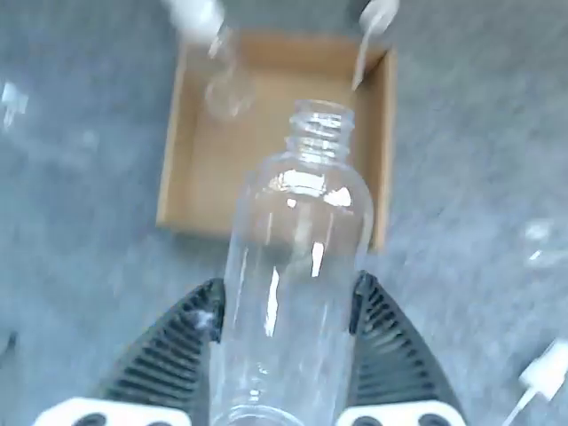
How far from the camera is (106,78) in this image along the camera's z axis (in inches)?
12.90

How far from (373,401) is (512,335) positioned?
26.7cm

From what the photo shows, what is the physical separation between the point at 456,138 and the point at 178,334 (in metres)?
0.289

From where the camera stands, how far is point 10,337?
0.970 ft

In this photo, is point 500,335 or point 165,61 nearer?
point 500,335

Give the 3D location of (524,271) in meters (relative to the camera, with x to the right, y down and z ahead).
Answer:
(0.176, 0.044, 0.309)

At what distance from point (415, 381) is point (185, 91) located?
26.0cm

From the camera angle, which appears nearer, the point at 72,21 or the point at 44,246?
the point at 44,246

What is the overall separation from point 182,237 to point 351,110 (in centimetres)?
16.8

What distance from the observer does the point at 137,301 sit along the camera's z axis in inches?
11.85

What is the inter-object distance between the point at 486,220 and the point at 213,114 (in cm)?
23.3

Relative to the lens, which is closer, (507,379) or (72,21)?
(507,379)

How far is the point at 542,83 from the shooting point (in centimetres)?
33.3

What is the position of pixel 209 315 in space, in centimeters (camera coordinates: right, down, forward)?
(-2.4, 2.8, 11.1)

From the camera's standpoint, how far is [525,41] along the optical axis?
0.340 metres

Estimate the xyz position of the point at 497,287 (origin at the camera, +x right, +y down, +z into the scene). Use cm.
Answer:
(15.5, 5.7, 30.7)

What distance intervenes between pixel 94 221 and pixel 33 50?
15.6 cm

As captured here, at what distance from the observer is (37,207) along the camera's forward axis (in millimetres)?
310

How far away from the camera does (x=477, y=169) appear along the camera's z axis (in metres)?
0.321

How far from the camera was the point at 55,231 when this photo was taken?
307 mm

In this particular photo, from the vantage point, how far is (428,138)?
12.75 inches
